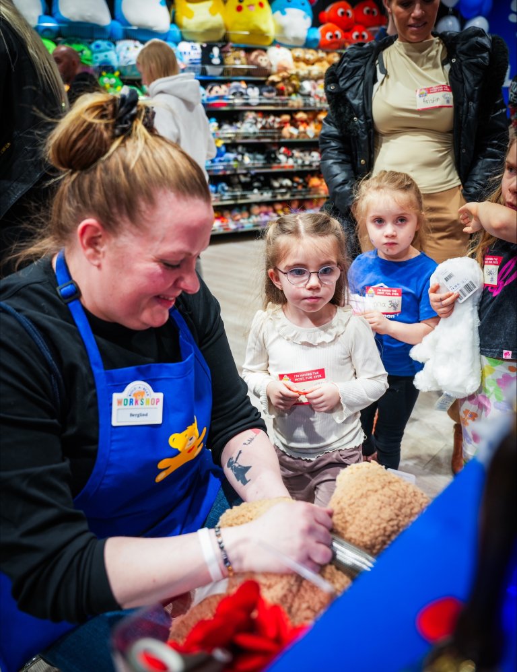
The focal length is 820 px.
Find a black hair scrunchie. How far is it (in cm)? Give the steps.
Position in the image: (126, 111)
Endpoints: (118, 137), (130, 88)
Size in pixels = sqrt((130 - 118)^2 + (137 - 88)^2) = 50 px
Real size ≈ 7.0 cm
Depth = focal length * real size / size in pixels = 820 * 7.0 / 50 = 114.8 cm
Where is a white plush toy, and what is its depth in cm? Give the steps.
Position in the image: (454, 333)
Endpoints: (444, 391), (464, 256)
Size in pixels = sqrt((464 - 444)^2 + (391 - 256)^2) = 136 px
Real size ≈ 27.3 cm
Depth = focal length * real size / size in pixels = 820 * 27.3 / 136 = 164.6 cm
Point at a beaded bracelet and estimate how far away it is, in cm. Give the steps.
Position in the image: (223, 551)
Endpoints: (215, 525), (231, 576)
Size in pixels = sqrt((231 - 215)^2 + (576 - 525)^2) = 53 px
Real size ≈ 6.6 cm
Depth = focal length * real size / size in pixels = 820 * 6.6 / 53 = 102.1 cm
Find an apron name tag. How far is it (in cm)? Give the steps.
Position in the image: (136, 405)
Endpoints: (111, 409), (163, 401)
Size in pixels = sqrt((163 - 111)^2 + (409 - 401)^2) = 53 px
Real size ≈ 7.5 cm
Depth = focal length * real size / size in pixels = 820 * 7.5 / 53 = 116.0 cm
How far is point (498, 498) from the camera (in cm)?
67.7
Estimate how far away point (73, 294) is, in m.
1.16
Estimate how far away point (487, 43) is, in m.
2.25
